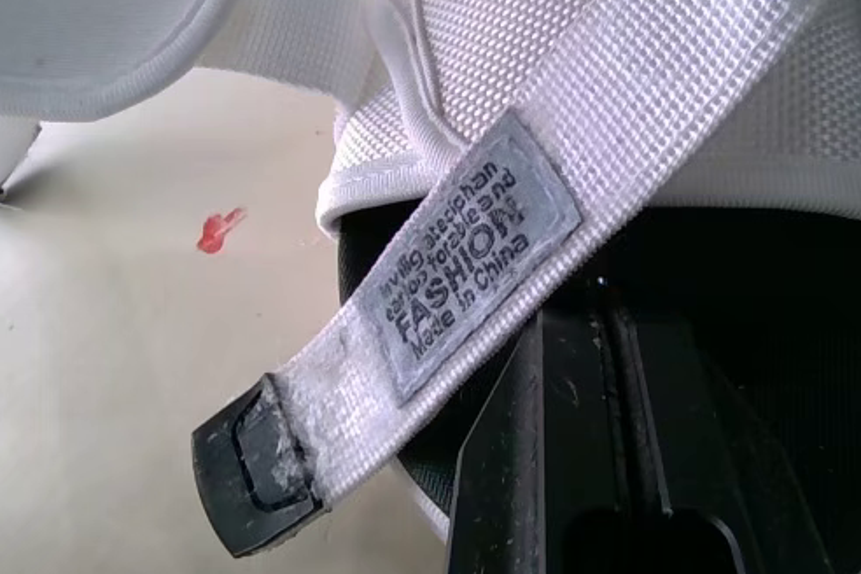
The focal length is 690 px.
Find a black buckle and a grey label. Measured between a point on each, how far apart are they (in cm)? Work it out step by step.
Black buckle: at (251, 468), depth ~ 10.3 cm
Grey label: at (503, 210), depth ~ 8.5 cm
Difference across the image ~ 5.4 cm
Depth difference = 10.3 - 8.5 = 1.8 cm
Total distance = sqrt(difference across the image**2 + depth difference**2) = sqrt(5.4**2 + 1.8**2) = 5.7 cm
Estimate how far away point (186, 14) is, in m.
0.104
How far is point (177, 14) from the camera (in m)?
0.104
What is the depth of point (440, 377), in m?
0.086
